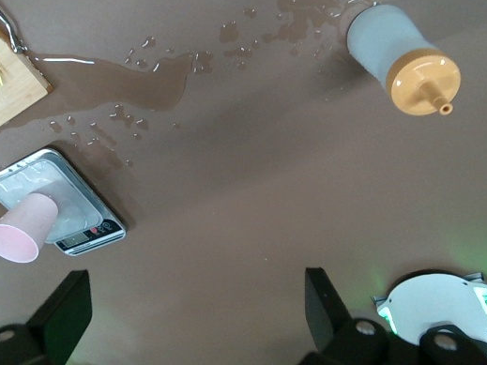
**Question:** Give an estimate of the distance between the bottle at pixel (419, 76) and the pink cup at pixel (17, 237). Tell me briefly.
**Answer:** Close to 0.527 meters.

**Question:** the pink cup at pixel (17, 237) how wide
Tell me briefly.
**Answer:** 0.068 meters wide.

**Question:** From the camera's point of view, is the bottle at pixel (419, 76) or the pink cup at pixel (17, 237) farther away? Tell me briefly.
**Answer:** Looks like the pink cup.

